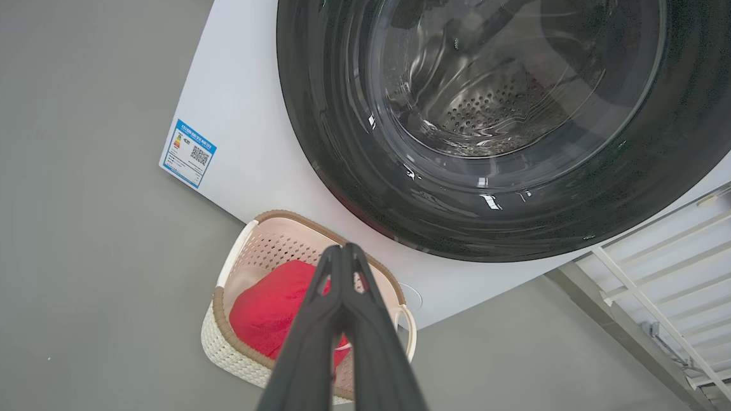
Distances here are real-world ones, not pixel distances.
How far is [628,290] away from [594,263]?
16.0 centimetres

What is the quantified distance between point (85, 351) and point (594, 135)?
1.981ft

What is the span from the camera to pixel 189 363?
0.37 metres

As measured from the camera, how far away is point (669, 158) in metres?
0.32

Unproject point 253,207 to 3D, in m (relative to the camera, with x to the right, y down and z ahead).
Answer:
(-0.184, 0.004, 0.504)

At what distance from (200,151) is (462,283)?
465 mm

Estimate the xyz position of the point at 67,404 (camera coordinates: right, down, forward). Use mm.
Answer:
(-287, 193, 276)

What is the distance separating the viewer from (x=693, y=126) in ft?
0.99

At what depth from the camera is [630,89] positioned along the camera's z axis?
316 mm

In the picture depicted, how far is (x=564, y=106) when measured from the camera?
0.35m

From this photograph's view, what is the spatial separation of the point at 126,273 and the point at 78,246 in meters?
0.06

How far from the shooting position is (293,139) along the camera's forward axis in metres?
0.41

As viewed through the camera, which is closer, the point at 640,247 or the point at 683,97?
the point at 683,97

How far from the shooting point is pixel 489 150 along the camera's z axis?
1.331 ft

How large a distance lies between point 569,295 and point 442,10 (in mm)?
1270

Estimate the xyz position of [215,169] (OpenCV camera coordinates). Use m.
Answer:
(-0.232, -0.055, 0.466)

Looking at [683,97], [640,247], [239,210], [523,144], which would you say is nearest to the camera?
[683,97]

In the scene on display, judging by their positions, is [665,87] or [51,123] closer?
[665,87]

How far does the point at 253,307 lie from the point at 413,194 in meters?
0.24

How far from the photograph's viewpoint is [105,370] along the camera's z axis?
31.0 centimetres

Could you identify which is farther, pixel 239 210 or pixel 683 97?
pixel 239 210

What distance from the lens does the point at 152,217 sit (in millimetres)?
433

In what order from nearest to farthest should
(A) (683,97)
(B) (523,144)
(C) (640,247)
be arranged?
(A) (683,97) < (B) (523,144) < (C) (640,247)
